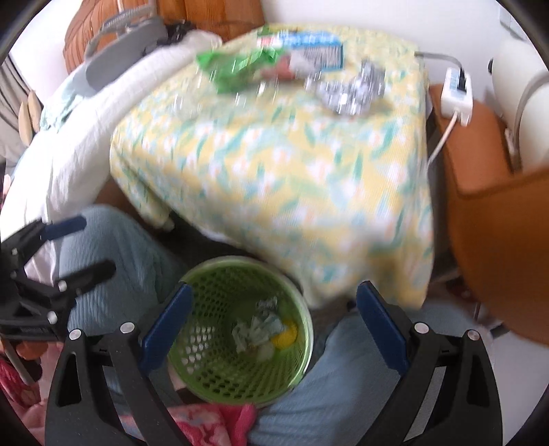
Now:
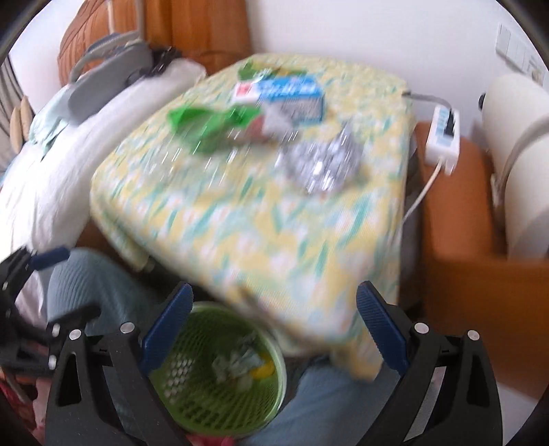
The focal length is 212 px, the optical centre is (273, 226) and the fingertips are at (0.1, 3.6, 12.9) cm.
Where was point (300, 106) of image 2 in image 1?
[321, 54]
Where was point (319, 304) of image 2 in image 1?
[361, 206]
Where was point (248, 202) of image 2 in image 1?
[280, 123]
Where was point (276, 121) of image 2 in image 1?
[301, 61]
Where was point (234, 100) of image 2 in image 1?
[259, 46]
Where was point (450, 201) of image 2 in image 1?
[469, 148]
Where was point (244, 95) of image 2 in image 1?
[268, 43]
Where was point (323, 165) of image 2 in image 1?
[349, 97]
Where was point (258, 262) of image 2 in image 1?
[295, 168]
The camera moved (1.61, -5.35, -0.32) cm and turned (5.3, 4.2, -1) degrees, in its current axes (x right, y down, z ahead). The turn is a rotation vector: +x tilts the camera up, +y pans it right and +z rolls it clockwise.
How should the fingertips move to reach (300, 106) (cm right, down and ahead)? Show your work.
Same point in image 1: (321, 54)
Lens distortion: too large to triangulate
Depth by eye ≈ 21.8 cm
Right of the camera ≈ 3.1 cm
Down from the camera ≈ -13.9 cm
From the fingertips = (right, down, depth) − fingertips = (3.1, -13.9, 21.8) − (0.1, 3.6, 12.9) = (3.0, -17.5, 8.9) cm
Is that point where the fingertips would close? no
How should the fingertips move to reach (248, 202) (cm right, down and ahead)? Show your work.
Same point in image 1: (280, 123)
Lens distortion: too large to triangulate
Depth by eye ≈ 18.2 cm
Right of the camera = (x − centre x) × depth / focal length = (248 − 273) × 18.2 / 212 = -2.1 cm
Down from the camera = (y − centre y) × depth / focal length = (202 − 226) × 18.2 / 212 = -2.1 cm
From the fingertips = (right, down, depth) − fingertips = (-2.1, -2.1, 18.2) − (0.1, 3.6, 12.9) = (-2.2, -5.7, 5.3) cm
Is that point where the fingertips would close? no
